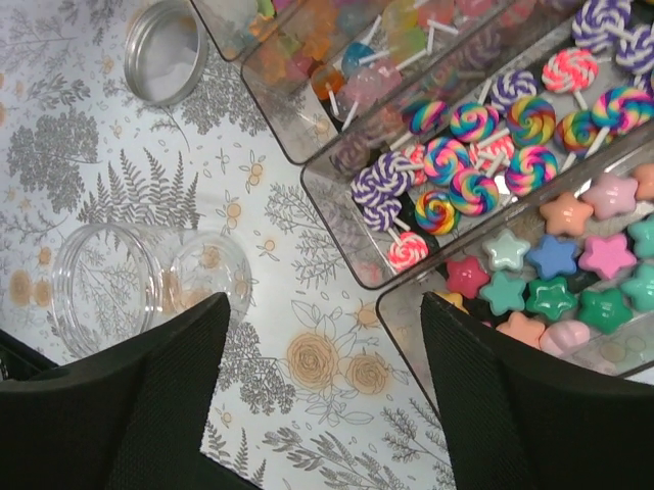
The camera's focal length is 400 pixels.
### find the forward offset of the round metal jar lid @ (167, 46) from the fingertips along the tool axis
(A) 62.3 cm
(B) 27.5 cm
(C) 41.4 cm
(B) 27.5 cm

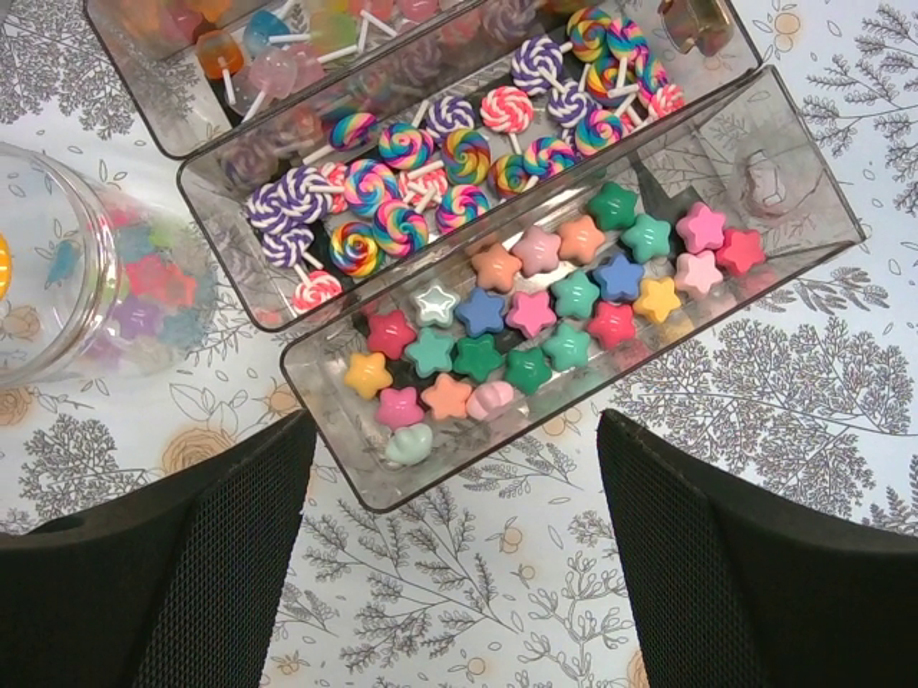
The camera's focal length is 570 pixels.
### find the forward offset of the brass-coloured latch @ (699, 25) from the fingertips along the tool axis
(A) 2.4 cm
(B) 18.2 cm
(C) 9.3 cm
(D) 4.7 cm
(B) 18.2 cm

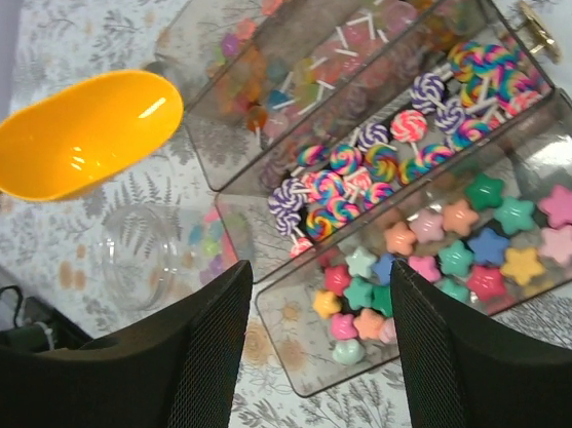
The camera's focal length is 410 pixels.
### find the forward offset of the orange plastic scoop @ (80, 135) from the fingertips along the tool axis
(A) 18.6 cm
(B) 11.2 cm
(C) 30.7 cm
(B) 11.2 cm

